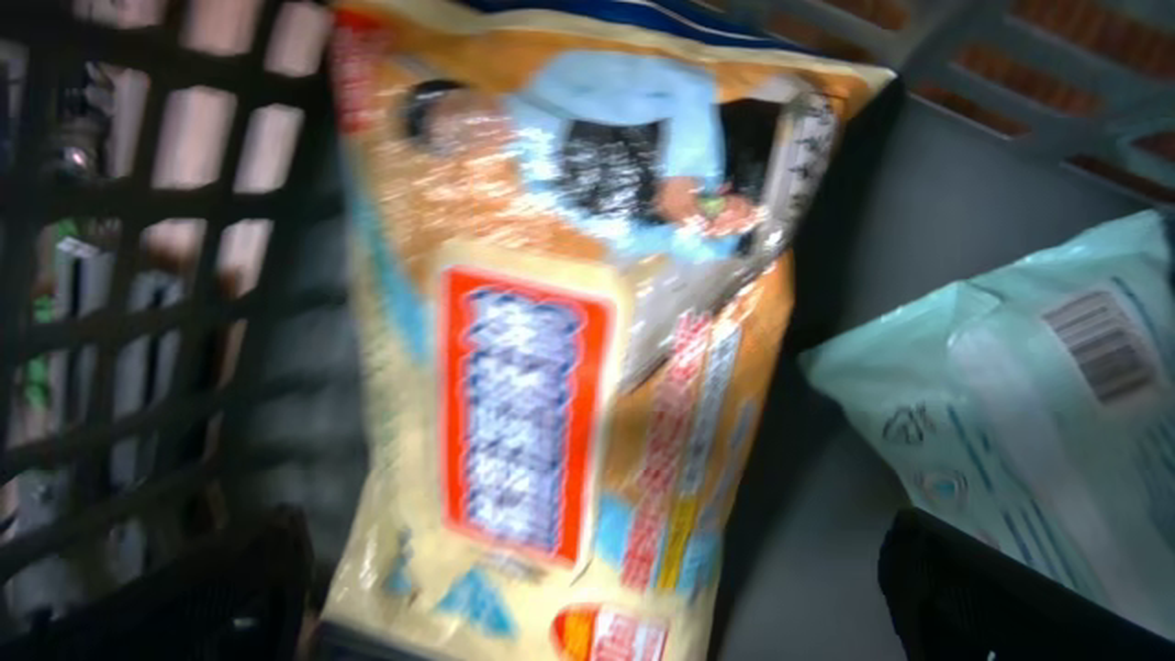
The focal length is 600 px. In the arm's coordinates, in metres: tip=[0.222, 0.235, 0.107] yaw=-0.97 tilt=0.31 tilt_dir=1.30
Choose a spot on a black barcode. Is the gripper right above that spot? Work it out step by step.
Black barcode: pixel (1091, 324)
Where the gripper would land: (630, 426)
Offset right in the picture ≈ 0.105 m
Offset up in the picture ≈ 0.026 m
Picture right, in the arm's axes = (cos(yaw), sin(yaw)) = (cos(-0.97), sin(-0.97)) = (0.565, -0.825)
Picture up, in the arm's axes = (-sin(yaw), cos(yaw)) = (0.825, 0.565)
Move = offset right × picture right + offset up × picture up = 0.105 × (0.565, -0.825) + 0.026 × (0.825, 0.565) = (0.081, -0.072) m
Target = tip + move = (0.222, 0.235) + (0.081, -0.072) = (0.303, 0.163) m
Length of the move = √(0.081² + (-0.072)²) = 0.108 m
Lined up (within 0.02 m)? 0.108 ≥ 0.02, so no
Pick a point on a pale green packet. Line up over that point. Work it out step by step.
Pale green packet: pixel (1001, 384)
Where the gripper would land: (630, 426)
Offset right in the picture ≈ 0.088 m
Offset up in the picture ≈ 0.011 m
Picture right, in the arm's axes = (cos(yaw), sin(yaw)) = (cos(-0.97), sin(-0.97)) = (0.565, -0.825)
Picture up, in the arm's axes = (-sin(yaw), cos(yaw)) = (0.825, 0.565)
Move = offset right × picture right + offset up × picture up = 0.088 × (0.565, -0.825) + 0.011 × (0.825, 0.565) = (0.059, -0.066) m
Target = tip + move = (0.222, 0.235) + (0.059, -0.066) = (0.281, 0.169) m
Length of the move = √(0.059² + (-0.066)²) = 0.089 m
Lined up before moving (within 0.02 m)? 0.089 ≥ 0.02, so no
